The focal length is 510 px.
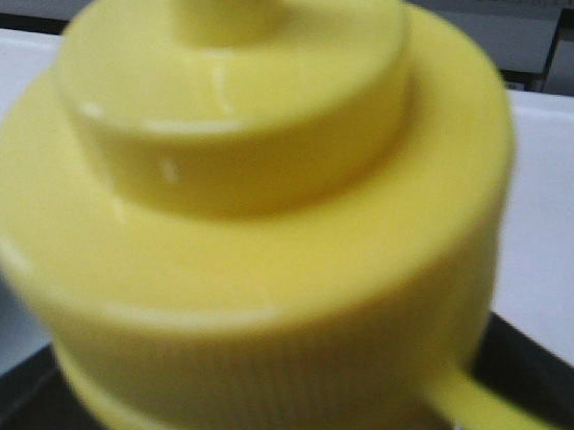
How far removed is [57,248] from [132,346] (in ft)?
0.039

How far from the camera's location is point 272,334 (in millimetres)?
48

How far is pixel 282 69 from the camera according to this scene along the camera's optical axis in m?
0.052

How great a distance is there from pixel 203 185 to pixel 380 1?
3.1 centimetres

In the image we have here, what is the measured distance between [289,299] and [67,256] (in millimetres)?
22

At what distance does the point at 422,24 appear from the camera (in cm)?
7.2

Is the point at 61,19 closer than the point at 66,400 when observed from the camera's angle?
No

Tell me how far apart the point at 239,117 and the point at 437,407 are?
0.059m

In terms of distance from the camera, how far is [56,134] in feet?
0.194

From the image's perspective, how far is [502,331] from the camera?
3.83 inches

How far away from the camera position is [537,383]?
0.080 metres

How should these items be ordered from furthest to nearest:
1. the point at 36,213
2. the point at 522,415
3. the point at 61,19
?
the point at 61,19 > the point at 522,415 > the point at 36,213

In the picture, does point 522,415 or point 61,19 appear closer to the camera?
point 522,415

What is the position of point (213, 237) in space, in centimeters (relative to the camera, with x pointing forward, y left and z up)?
(5.1, 0.7, -0.2)

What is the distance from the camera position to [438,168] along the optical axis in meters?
0.058

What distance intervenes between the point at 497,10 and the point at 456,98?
10.76 inches

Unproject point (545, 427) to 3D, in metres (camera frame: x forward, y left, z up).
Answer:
(0.077, -0.038, -0.031)

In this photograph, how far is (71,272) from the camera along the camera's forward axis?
49 mm

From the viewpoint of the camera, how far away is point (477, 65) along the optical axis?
2.73 inches

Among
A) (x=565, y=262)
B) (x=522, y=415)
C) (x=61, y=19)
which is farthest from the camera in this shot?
(x=61, y=19)

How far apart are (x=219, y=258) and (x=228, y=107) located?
15 millimetres

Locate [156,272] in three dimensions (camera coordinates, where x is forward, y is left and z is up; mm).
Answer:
(49, 12, -5)

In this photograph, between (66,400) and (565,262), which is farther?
(565,262)
